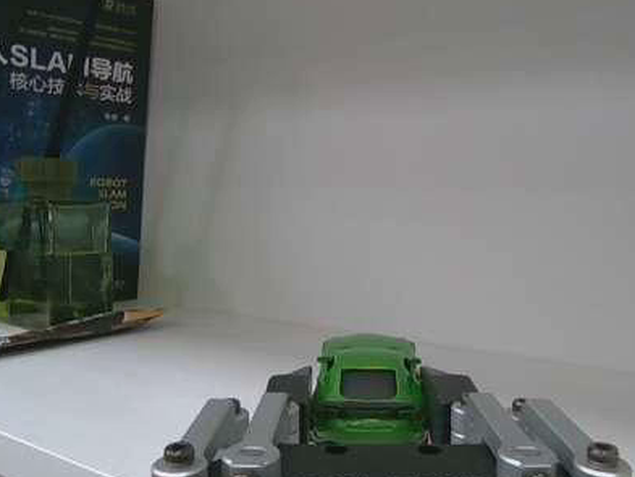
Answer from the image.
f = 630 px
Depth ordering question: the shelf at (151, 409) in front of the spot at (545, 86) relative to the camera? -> Yep.
